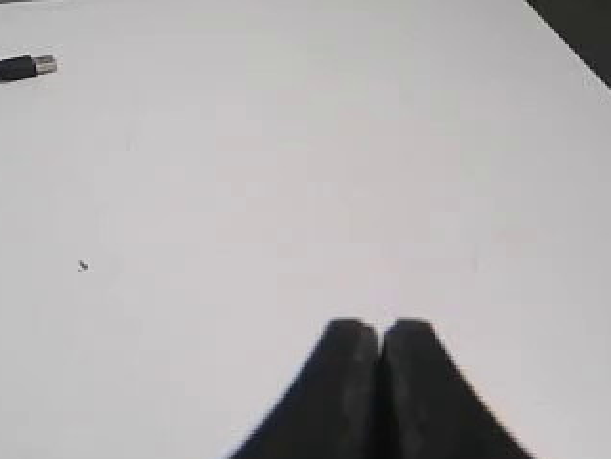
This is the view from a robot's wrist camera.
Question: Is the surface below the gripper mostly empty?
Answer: Yes, most of the surface is bare.

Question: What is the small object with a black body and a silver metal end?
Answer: It looks like a USB plug.

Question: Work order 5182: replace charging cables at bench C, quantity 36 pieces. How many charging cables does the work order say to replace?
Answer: The work order says to replace 36 pieces.

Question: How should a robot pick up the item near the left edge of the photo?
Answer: Grip the black body gently, not the metal tip.

Question: How far off is the USB plug near (20, 69) from the point at (115, 174) in millimetres? Format: JSON
Answer: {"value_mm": 119}

